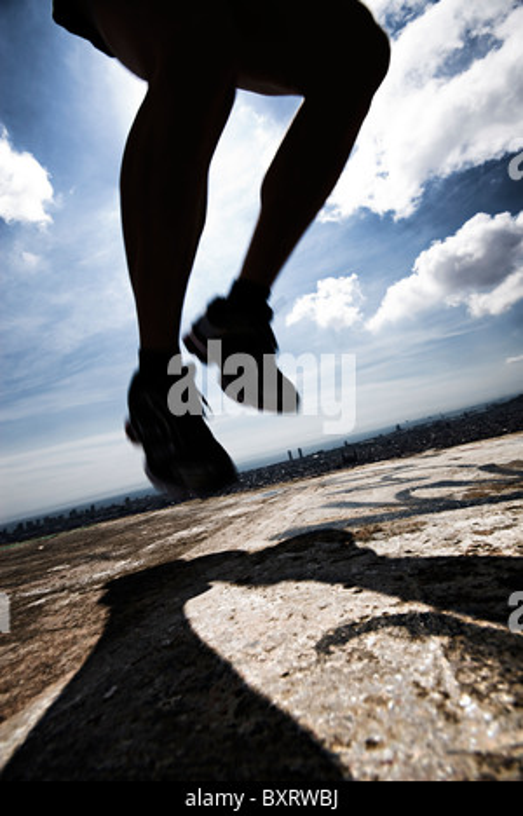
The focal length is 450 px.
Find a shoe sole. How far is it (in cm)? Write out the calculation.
Position in the image: (227, 382)
Opposite edges: (185, 335), (297, 412)
Apparent size = sqrt((297 - 185)^2 + (412 - 335)^2) = 136 px
Real size ≈ 22.0 cm
Depth = focal length * real size / apparent size = 450 * 22.0 / 136 = 72.8 cm
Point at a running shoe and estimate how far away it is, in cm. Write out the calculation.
Position in the image: (176, 440)
Opposite edges: (136, 374), (210, 494)
Apparent size = sqrt((210 - 136)^2 + (494 - 374)^2) = 141 px
Real size ≈ 21.0 cm
Depth = focal length * real size / apparent size = 450 * 21.0 / 141 = 67.0 cm
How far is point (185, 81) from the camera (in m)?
0.60
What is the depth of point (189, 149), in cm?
60.7
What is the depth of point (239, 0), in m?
0.66
